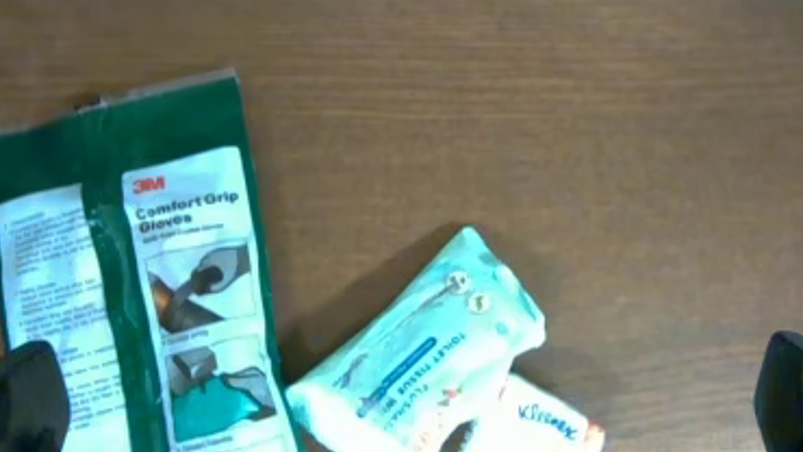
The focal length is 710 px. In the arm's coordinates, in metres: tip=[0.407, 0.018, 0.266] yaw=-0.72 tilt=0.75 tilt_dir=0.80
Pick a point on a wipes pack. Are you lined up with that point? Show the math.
Wipes pack: pixel (411, 379)
Spot straight below the gripper: (390, 351)
Gap right in the picture: about 0.011 m
Gap up in the picture: about -0.012 m
Picture right, in the arm's axes = (cos(yaw), sin(yaw)) = (cos(-0.72), sin(-0.72)) = (0.752, -0.659)
Picture up, in the arm's axes = (-sin(yaw), cos(yaw)) = (0.659, 0.752)
Move = gap right * picture right + gap up * picture up = 0.011 * (0.752, -0.659) + (-0.012) * (0.659, 0.752) = (0.000, -0.016) m
Goal = tip + move = (0.407, 0.018) + (0.000, -0.016) = (0.407, 0.002) m
Length of the move = sqrt(0.000^2 + (-0.016)^2) = 0.016 m
Lined up (within 0.02 m)? 0.016 < 0.02, so yes
